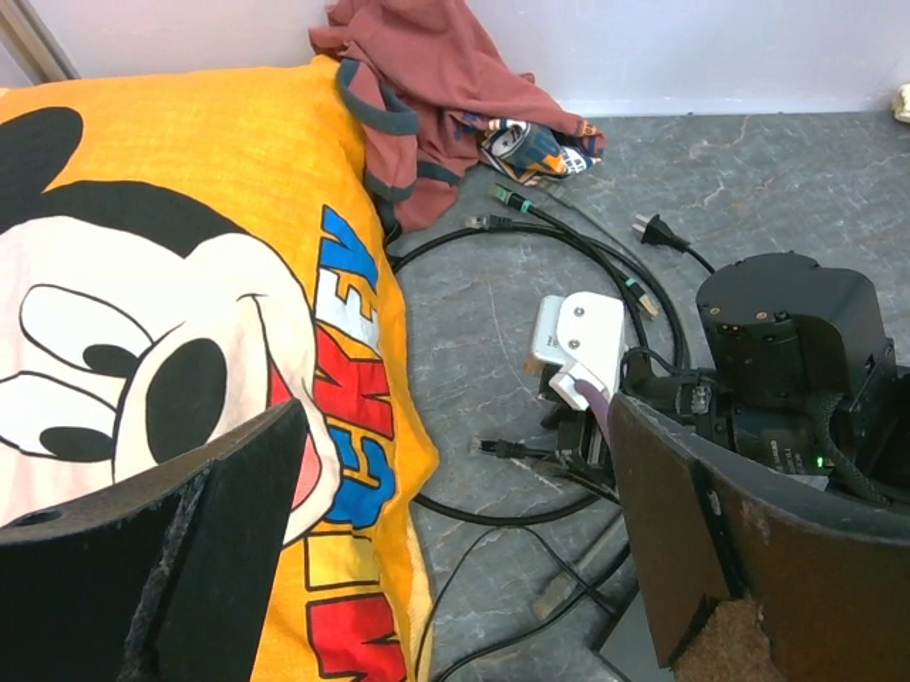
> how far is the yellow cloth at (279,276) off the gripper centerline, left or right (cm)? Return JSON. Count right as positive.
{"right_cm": -10.8}
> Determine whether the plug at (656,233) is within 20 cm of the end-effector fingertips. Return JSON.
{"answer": false}
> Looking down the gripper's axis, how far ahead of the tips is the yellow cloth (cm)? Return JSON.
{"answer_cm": 16.3}
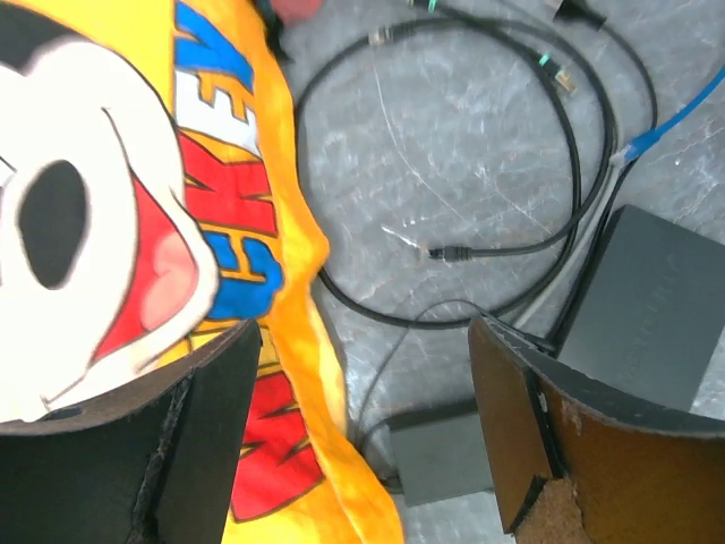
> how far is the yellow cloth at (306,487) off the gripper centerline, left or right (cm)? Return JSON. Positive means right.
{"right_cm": -3.6}
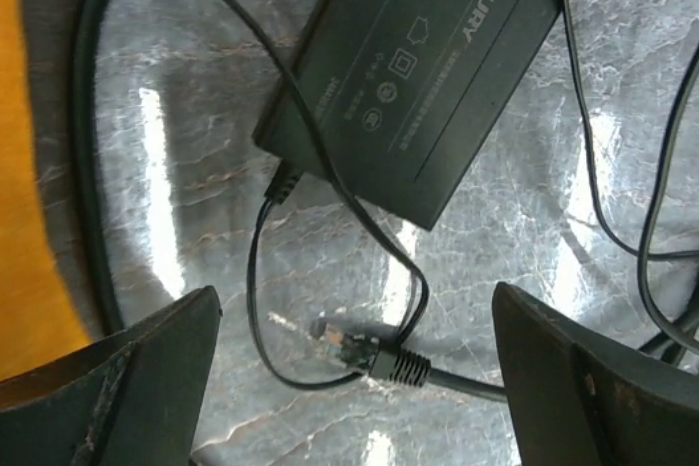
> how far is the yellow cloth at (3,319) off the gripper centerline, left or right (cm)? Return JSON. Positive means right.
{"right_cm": -8.4}
